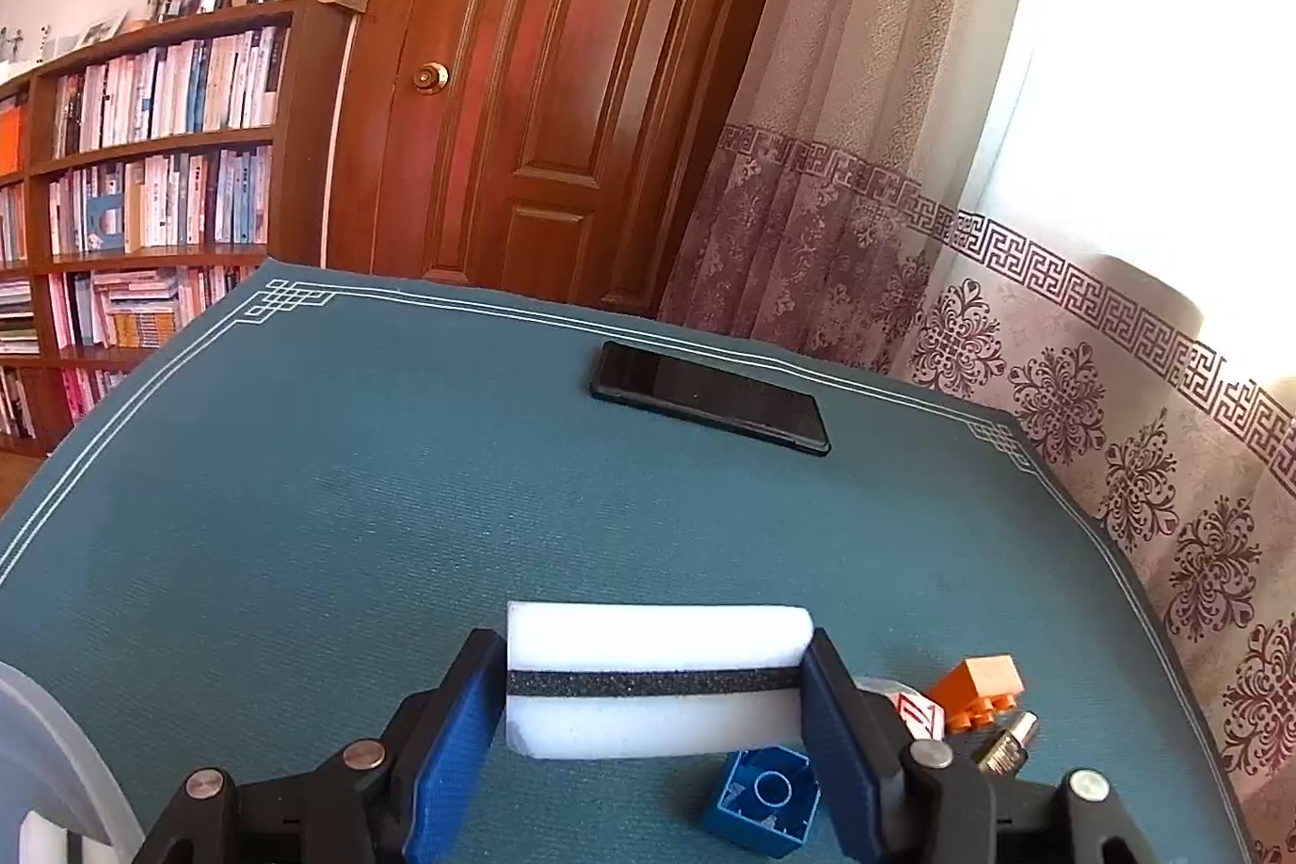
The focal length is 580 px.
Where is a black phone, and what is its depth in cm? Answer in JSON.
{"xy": [711, 409], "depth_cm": 37.0}
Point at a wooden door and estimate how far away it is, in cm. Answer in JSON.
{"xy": [555, 85], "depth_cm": 94.6}
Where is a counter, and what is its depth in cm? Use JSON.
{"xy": [329, 527], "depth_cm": 22.7}
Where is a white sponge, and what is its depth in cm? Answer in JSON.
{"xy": [659, 678], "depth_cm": 9.9}
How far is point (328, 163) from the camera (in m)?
0.957
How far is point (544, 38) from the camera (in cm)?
87.8
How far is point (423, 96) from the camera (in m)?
0.908
